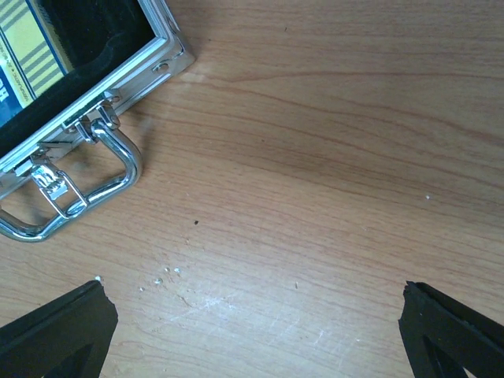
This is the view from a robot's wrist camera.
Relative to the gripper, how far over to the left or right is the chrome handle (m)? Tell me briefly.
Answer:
Probably 0.145 m left.
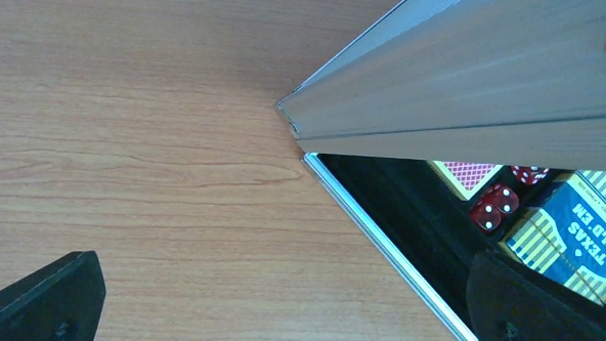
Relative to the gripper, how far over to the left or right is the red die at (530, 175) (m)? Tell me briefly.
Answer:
Probably 0.155 m right.
